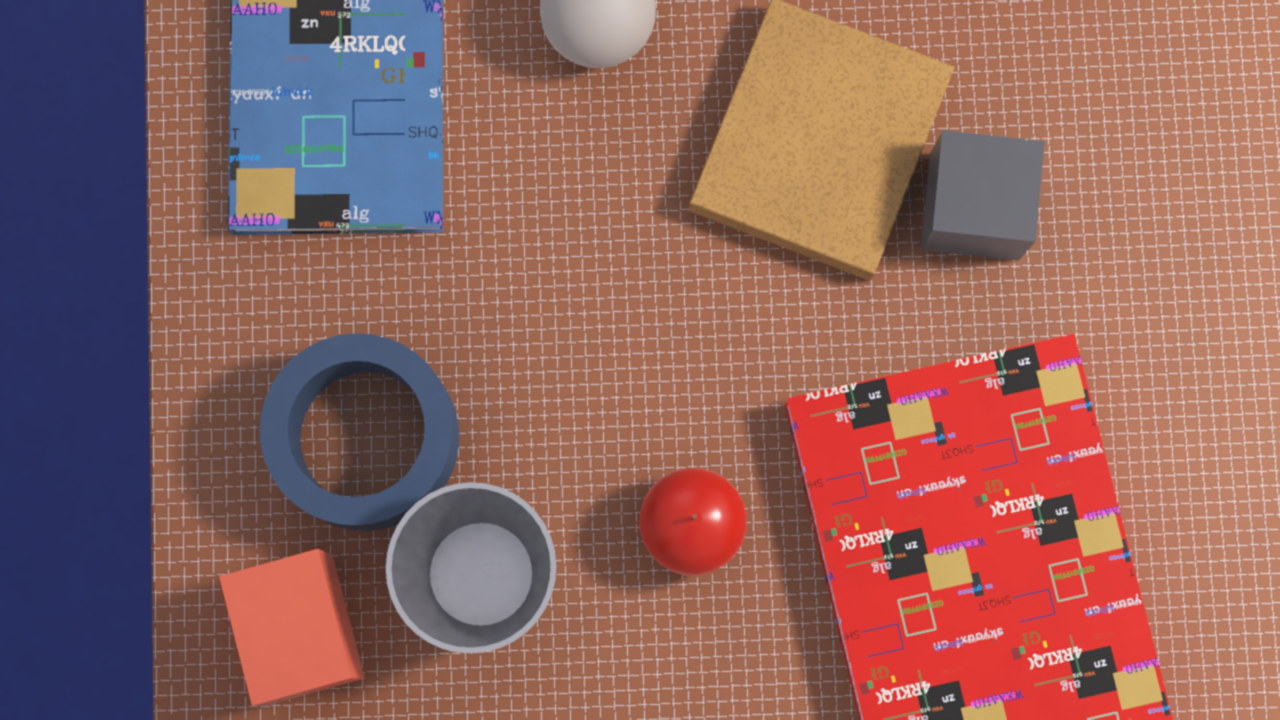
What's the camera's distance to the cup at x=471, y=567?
It's roughly 1.30m from the lens.
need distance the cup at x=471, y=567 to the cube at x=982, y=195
roughly 0.36m
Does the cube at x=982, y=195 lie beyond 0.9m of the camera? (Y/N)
Y
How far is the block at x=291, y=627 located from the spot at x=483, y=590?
Best guess: 0.12m.
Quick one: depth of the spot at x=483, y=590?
The camera is 1.29m from the spot at x=483, y=590.
